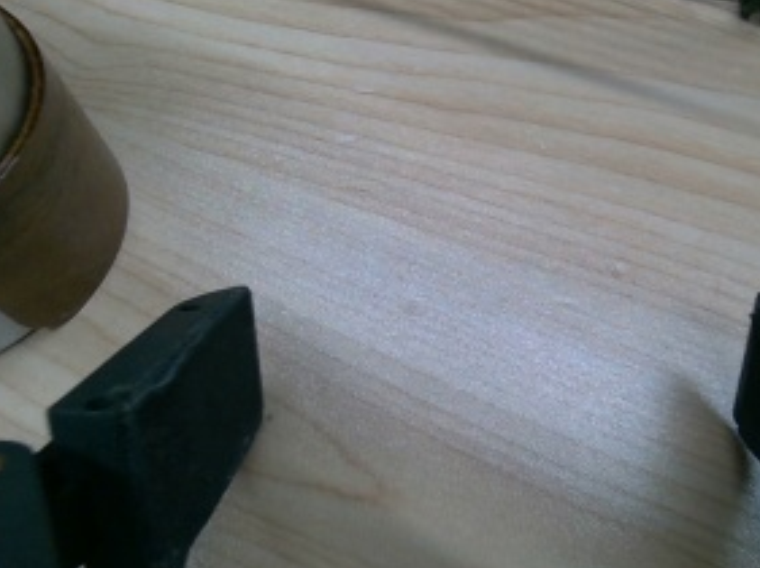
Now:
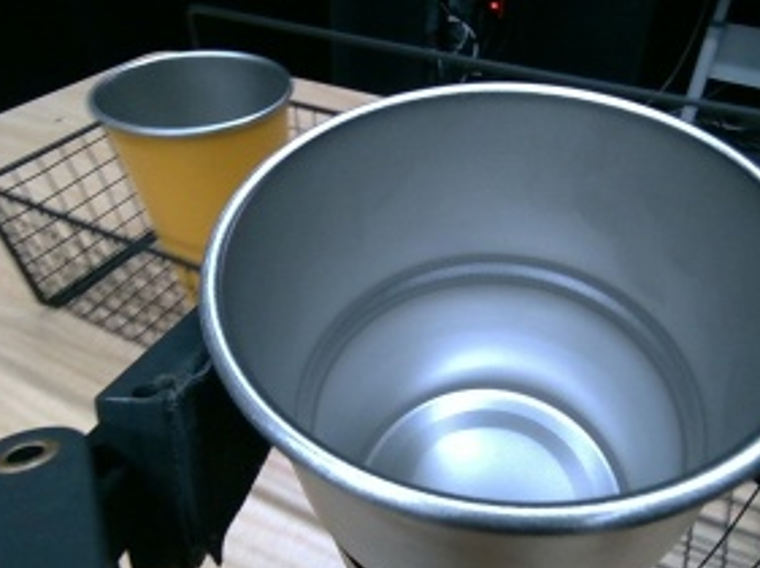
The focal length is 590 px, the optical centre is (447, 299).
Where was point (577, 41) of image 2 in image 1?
out of view
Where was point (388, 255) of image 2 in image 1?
out of view
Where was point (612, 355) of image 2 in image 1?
out of view
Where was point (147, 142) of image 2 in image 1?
out of view
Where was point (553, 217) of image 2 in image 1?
out of view
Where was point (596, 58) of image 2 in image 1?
out of view
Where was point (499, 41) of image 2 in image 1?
out of view
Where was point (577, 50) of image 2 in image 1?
out of view
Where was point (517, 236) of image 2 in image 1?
out of view
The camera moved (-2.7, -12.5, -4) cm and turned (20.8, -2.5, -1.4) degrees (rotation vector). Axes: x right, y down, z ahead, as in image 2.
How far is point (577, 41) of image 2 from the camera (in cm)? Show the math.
Same point in image 1: out of view, so can't triangulate
Depth by eye ~ 163.0 cm
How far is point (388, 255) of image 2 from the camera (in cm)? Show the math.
Same point in image 1: out of view, so can't triangulate
Depth by eye ~ 10.0 cm
